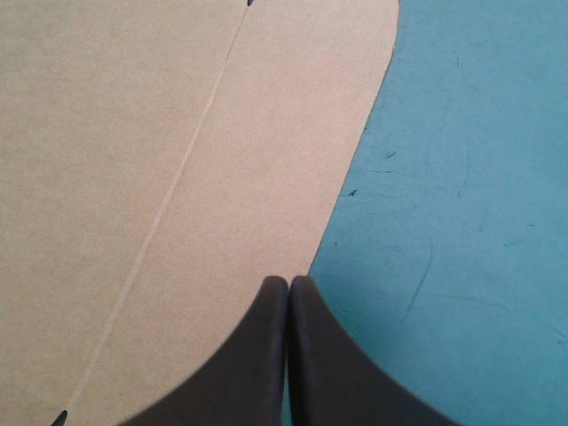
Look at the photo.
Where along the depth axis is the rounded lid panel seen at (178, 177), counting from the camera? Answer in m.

about 0.279 meters

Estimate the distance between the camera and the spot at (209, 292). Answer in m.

about 0.263 meters

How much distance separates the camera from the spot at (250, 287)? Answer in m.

about 0.261 meters

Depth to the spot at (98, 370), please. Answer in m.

about 0.260 meters

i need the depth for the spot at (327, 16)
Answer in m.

about 0.290 meters

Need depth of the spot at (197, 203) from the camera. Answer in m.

about 0.274 meters

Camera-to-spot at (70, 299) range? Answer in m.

about 0.270 meters

